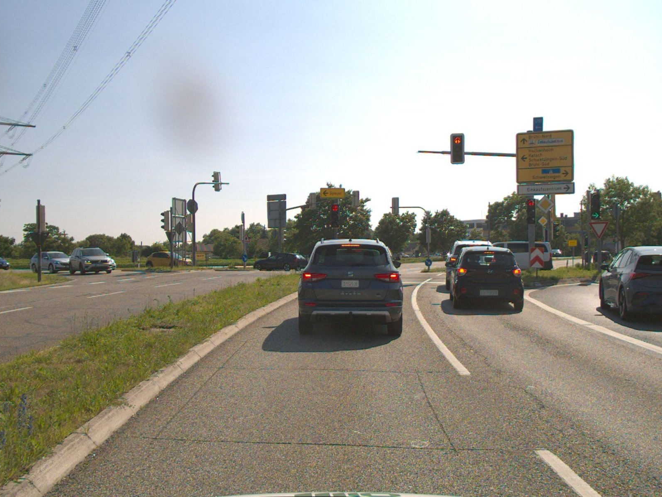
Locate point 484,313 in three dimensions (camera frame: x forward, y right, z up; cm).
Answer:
(1514, 346, -140)

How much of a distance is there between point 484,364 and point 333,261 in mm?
3155

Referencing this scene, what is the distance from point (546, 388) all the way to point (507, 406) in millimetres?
1092

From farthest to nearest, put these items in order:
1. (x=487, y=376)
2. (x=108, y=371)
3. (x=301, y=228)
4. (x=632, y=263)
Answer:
(x=301, y=228) > (x=632, y=263) > (x=487, y=376) > (x=108, y=371)

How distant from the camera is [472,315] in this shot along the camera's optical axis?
14.8 m

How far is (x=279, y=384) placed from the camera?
7333 mm

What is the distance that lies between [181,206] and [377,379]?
36370 mm

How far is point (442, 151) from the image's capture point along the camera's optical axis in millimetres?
32048

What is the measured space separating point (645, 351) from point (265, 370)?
577cm

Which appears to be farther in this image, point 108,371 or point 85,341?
point 85,341

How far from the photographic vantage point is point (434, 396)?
6.89m

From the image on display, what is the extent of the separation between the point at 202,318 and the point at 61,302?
283 inches

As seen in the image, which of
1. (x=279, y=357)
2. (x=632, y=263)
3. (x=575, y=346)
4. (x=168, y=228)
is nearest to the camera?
(x=279, y=357)

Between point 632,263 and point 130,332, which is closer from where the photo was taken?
point 130,332

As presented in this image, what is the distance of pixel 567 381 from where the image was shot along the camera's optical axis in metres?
7.78

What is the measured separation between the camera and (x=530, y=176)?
102 ft

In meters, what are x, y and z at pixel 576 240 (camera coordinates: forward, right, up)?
(73.29, 26.63, 0.88)

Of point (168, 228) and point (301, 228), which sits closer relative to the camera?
point (168, 228)

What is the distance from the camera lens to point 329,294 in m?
10.9

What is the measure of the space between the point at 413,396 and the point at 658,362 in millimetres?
4276

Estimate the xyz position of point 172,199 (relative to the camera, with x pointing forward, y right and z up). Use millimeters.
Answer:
(41126, -9800, 2925)

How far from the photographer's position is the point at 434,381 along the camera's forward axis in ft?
25.2

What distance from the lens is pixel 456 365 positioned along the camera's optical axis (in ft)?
28.4
